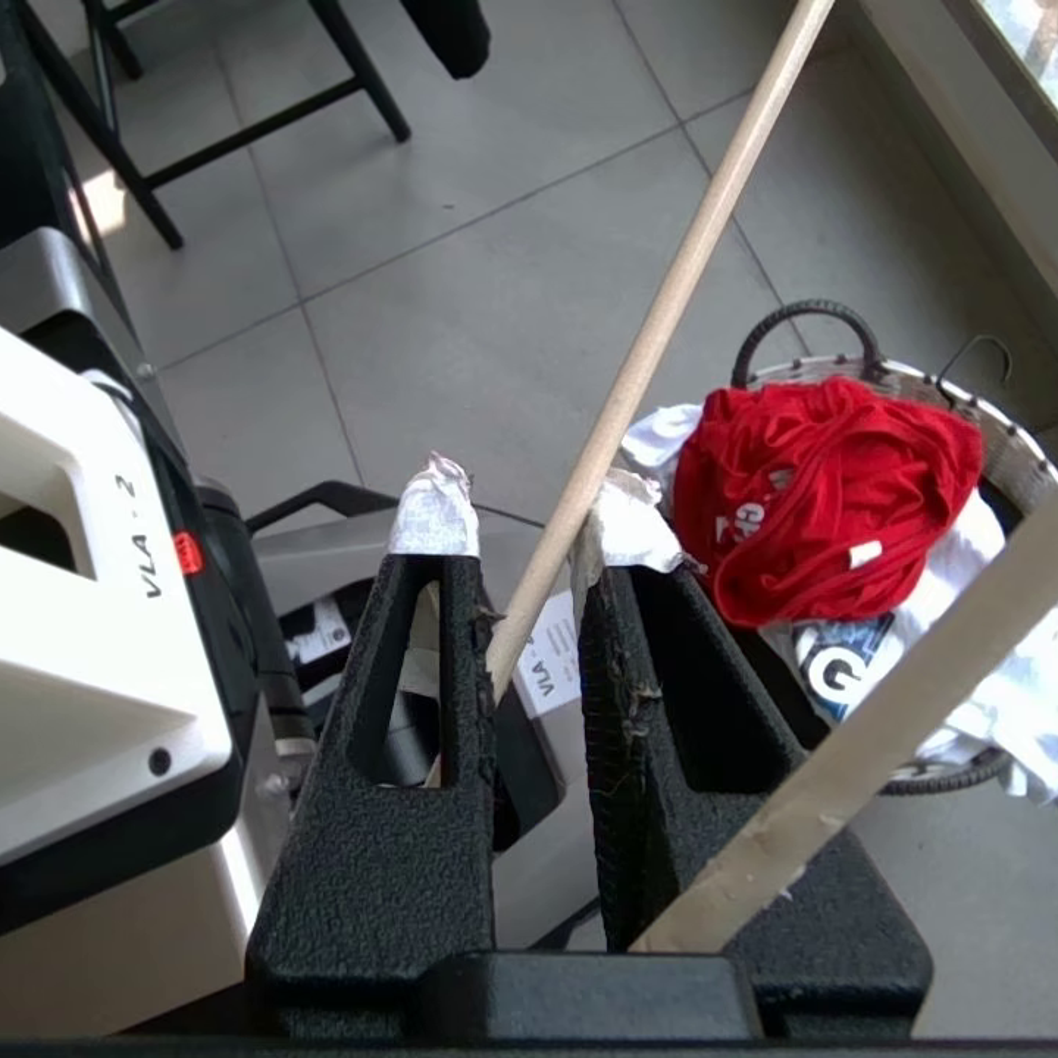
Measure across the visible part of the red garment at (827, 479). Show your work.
Real size: about 19.9 cm
Edge pixels: (820, 384), (839, 619)
Size in pixels = sqrt((839 - 820)^2 + (619 - 384)^2) = 236 px
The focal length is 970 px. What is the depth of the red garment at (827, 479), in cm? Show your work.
Depth = focal length * real size / size in pixels = 970 * 19.9 / 236 = 81.8 cm
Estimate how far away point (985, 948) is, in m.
1.026
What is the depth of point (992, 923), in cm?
103.1
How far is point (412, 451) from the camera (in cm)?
139.9
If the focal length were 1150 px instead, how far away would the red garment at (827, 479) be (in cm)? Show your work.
Depth = focal length * real size / size in pixels = 1150 * 19.9 / 236 = 97.0 cm
